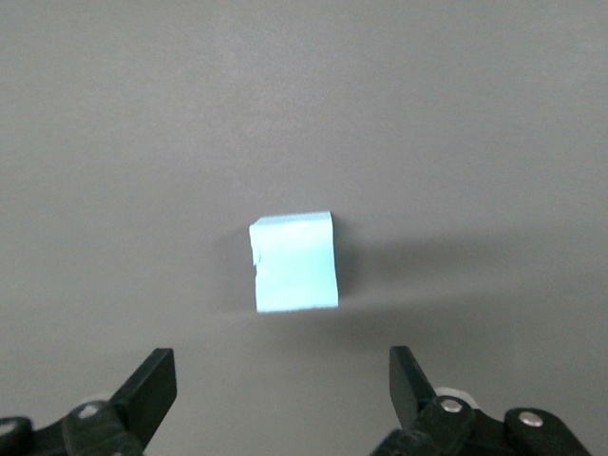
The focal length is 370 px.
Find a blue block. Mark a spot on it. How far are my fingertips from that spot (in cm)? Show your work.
Where the fingertips would meet: at (283, 371), depth: about 16.4 cm
Blue block: at (292, 246), depth: about 24.8 cm
Ahead = object depth - fingertip depth = 24.8 - 16.4 = 8.4 cm
Right of the fingertips: about 0.0 cm
Down from the fingertips: about -5.3 cm
Total distance = sqrt(ahead^2 + right^2 + down^2) = sqrt(8.4^2 + 0.0^2 + (-5.3)^2) = 9.9 cm
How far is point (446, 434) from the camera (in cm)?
9.3
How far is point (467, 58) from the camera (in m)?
0.288
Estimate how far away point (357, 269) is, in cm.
31.5
